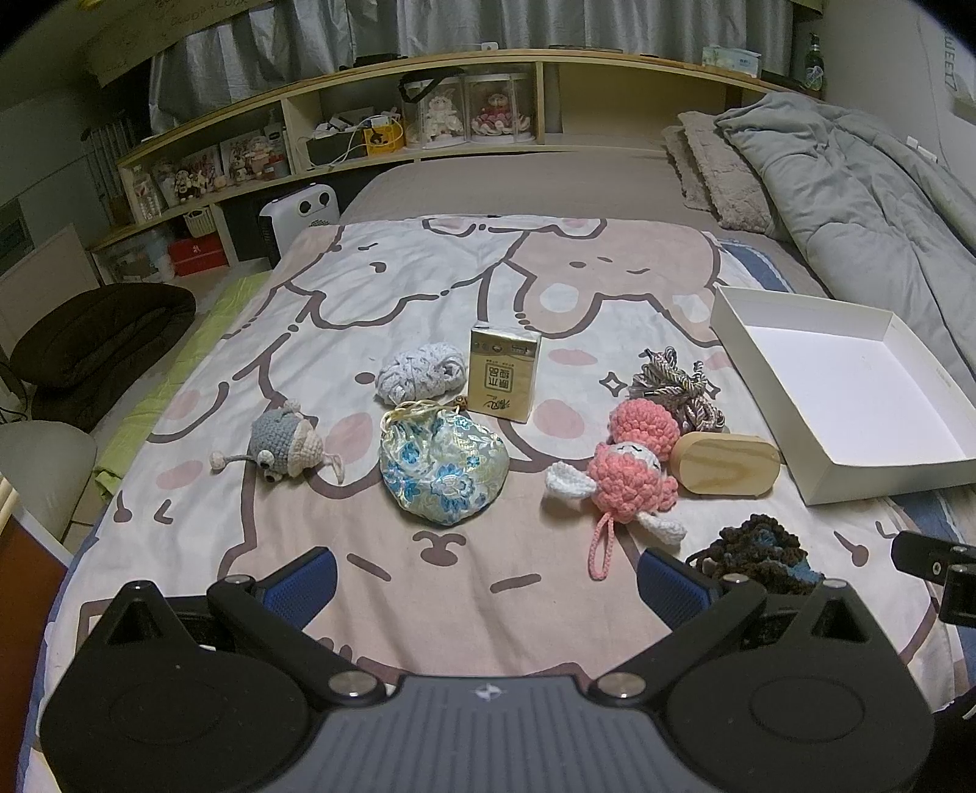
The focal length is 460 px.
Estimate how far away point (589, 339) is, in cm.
46.8
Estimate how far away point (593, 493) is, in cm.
30.0
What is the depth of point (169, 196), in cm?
113.5
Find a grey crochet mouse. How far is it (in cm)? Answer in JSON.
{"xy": [287, 440], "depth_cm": 31.7}
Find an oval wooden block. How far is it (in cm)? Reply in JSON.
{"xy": [726, 464], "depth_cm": 30.8}
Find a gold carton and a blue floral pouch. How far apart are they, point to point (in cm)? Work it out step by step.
Gold carton: pixel (504, 373), depth ~ 35.7 cm
Blue floral pouch: pixel (443, 476), depth ~ 30.6 cm
Difference in the image plane ~ 8.9 cm
Depth difference = 35.7 - 30.6 = 5.1 cm
Straight-line distance = sqrt(difference in the image plane**2 + depth difference**2) = sqrt(8.9**2 + 5.1**2) = 10.3 cm
